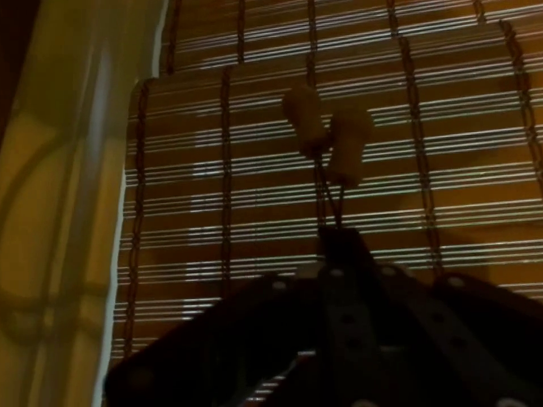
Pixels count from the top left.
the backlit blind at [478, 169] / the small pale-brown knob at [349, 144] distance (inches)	3.4
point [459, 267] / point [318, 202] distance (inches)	3.0
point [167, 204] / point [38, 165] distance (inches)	2.8
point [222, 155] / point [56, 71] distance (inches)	4.3
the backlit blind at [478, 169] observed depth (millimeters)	212
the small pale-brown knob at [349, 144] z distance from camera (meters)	0.167
